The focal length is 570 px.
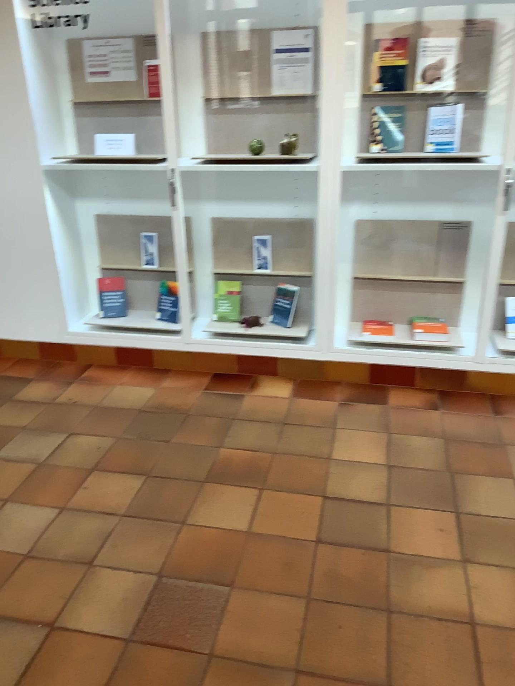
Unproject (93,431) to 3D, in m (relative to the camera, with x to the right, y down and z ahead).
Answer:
(-0.78, 0.46, 2.74)

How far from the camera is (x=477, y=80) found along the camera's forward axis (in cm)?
281

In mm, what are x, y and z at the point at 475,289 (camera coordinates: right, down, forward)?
(1185, -250, 3096)

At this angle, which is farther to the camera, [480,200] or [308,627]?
[480,200]

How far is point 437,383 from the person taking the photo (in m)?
3.06

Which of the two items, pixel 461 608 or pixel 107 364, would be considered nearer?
pixel 461 608

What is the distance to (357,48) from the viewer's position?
2842mm

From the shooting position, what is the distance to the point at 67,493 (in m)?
2.31

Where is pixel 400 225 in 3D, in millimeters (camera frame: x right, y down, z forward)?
(792, -611, 3156)

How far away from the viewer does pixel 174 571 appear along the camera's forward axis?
1911 mm

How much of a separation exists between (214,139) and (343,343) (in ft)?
4.39

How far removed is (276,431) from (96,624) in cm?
121

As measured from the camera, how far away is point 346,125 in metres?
2.98

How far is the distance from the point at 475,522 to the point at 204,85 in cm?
248

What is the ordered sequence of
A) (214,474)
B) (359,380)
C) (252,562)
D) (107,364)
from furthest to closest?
(107,364)
(359,380)
(214,474)
(252,562)

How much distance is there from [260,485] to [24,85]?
2439mm

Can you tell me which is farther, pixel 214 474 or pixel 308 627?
pixel 214 474

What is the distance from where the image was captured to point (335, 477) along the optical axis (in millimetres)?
2367

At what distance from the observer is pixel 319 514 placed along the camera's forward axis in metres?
2.15

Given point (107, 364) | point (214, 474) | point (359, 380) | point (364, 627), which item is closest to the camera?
point (364, 627)

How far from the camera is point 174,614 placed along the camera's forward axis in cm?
175

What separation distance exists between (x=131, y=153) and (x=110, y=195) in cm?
35

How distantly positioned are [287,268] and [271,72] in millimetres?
1054
